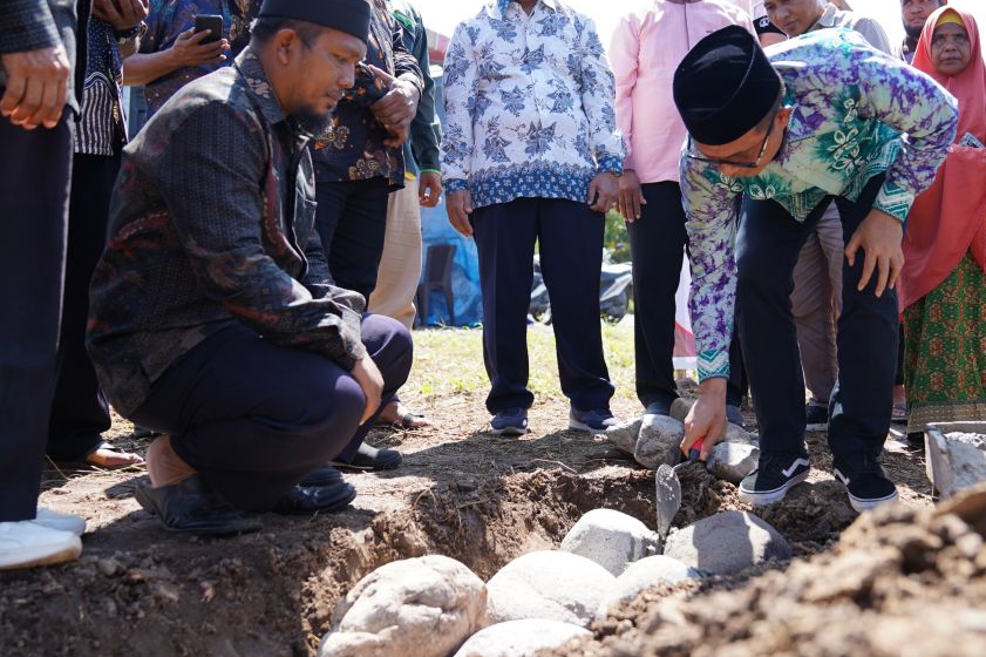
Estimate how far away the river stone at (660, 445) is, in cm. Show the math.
Edge pixels: (654, 414), (654, 469)
Real size ≈ 20.6 cm
Apparent size = 469 − 414 = 55 px
Focal length ≈ 1000 px
Depth = focal length × real size ÷ apparent size = 1000 × 20.6 ÷ 55 = 374.5 cm
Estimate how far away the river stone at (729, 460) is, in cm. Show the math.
Edge pixels: (707, 462), (757, 462)
Real size ≈ 18.6 cm
Apparent size = 757 − 707 = 50 px
Depth = focal length × real size ÷ apparent size = 1000 × 18.6 ÷ 50 = 372.0 cm
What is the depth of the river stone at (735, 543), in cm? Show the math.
Edge pixels: (668, 556), (771, 526)
Real size ≈ 30.8 cm
Apparent size = √((771 − 668)² + (556 − 526)²) = 107 px
Depth = focal length × real size ÷ apparent size = 1000 × 30.8 ÷ 107 = 287.9 cm
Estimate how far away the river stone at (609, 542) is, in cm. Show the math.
Edge pixels: (579, 518), (655, 553)
Real size ≈ 25.9 cm
Apparent size = √((655 − 579)² + (553 − 518)²) = 84 px
Depth = focal length × real size ÷ apparent size = 1000 × 25.9 ÷ 84 = 308.3 cm
